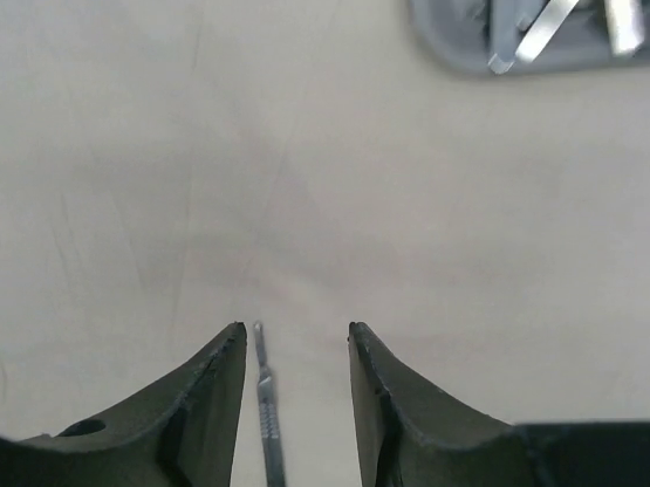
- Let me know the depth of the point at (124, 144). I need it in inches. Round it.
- about 9 inches
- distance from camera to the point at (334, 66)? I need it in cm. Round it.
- about 21 centimeters
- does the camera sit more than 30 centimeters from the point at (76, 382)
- nope
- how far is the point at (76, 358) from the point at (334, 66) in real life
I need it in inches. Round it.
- about 8 inches
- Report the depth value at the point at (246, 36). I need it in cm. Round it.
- about 21 centimeters
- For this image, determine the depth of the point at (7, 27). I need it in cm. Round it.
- about 21 centimeters
